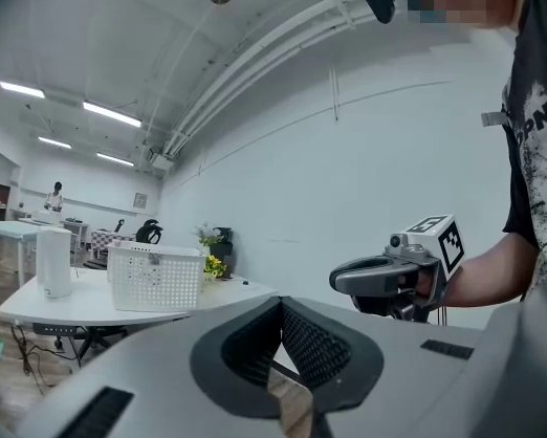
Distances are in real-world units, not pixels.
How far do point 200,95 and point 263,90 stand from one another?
3.088 ft

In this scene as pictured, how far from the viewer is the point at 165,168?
4245 millimetres

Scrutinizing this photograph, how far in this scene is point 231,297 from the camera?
28.56 inches

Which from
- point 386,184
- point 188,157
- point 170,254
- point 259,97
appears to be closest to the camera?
point 170,254

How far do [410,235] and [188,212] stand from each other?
3.223 meters

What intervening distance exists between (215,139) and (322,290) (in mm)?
2747

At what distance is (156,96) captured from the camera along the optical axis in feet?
7.737

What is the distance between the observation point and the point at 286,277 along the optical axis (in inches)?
46.37

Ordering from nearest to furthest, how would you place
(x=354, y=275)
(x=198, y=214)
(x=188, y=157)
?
(x=354, y=275) < (x=198, y=214) < (x=188, y=157)

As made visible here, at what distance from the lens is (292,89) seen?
142.7 centimetres

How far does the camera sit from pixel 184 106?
2.567 m

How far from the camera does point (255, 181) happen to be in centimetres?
158.3

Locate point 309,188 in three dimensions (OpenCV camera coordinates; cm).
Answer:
(26.9, -23.1, 115.1)

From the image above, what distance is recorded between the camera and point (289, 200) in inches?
49.50

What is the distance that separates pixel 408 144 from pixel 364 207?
1.607 ft

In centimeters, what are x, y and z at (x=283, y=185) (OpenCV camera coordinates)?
(8.4, -28.1, 132.6)

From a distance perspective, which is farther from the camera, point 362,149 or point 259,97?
point 259,97

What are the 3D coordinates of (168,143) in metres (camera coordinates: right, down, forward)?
(-2.345, -1.692, 2.980)

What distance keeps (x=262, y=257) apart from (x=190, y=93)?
331.9cm

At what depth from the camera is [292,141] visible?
132.3 centimetres

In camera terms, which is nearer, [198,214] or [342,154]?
[342,154]

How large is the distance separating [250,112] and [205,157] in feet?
4.010

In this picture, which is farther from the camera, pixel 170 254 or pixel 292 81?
pixel 292 81
